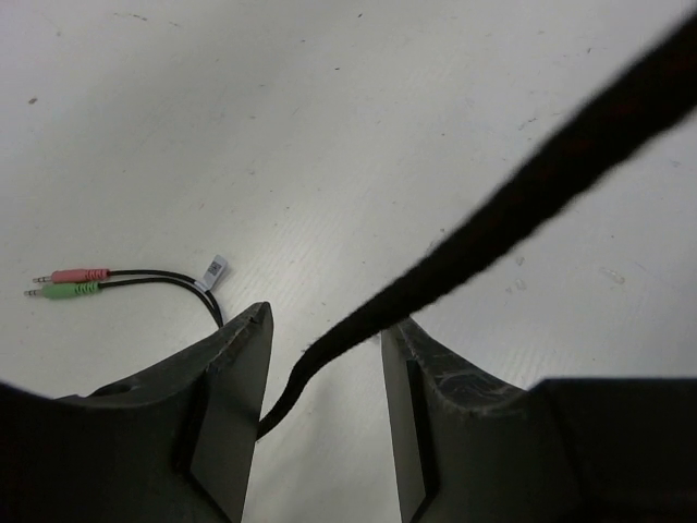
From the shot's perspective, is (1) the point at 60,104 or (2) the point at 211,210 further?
(1) the point at 60,104

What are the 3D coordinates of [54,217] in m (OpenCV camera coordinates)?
(-0.194, -0.033, 0.288)

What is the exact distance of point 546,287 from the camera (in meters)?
0.244

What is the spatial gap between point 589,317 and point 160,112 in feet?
1.047

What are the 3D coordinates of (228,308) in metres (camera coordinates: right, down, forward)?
(-0.066, 0.026, 0.253)

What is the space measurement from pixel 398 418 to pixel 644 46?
0.348 metres

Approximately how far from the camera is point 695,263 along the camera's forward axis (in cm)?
24.3

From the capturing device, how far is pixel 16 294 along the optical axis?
26.7cm

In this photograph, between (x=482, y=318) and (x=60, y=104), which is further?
(x=60, y=104)

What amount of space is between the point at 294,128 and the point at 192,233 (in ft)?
0.339

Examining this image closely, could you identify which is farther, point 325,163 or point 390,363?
point 325,163

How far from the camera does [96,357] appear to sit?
247mm

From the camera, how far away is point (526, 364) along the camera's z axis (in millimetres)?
228

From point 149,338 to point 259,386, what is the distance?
0.142m

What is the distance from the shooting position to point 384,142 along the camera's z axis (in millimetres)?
292

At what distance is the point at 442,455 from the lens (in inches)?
2.39

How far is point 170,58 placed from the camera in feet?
1.116

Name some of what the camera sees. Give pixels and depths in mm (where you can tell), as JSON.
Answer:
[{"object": "green plug", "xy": [58, 291], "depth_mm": 261}, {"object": "cable", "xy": [523, 185]}]
